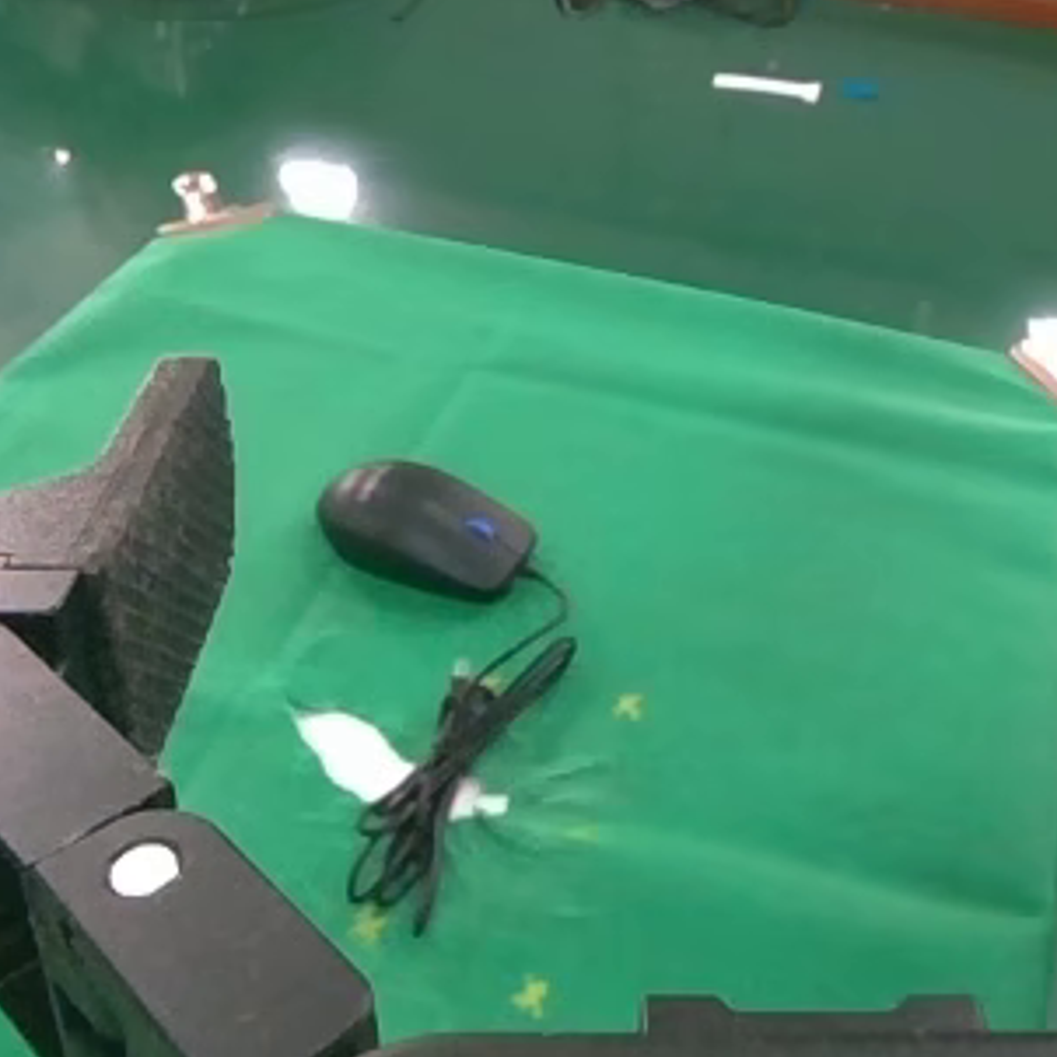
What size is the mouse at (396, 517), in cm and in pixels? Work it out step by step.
Real size ~ 10.1 cm
Opposite edges: (322, 492), (531, 562)
Apparent size = sqrt((531 - 322)**2 + (562 - 492)**2) = 220 px
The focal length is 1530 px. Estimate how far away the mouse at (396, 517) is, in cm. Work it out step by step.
Distance from the camera = focal length * real size / apparent size = 1530 * 10.1 / 220 = 70.2 cm
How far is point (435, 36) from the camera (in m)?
2.936
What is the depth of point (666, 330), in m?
0.863
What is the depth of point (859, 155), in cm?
259.3
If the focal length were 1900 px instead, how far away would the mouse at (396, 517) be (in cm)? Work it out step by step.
Distance from the camera = focal length * real size / apparent size = 1900 * 10.1 / 220 = 87.2 cm
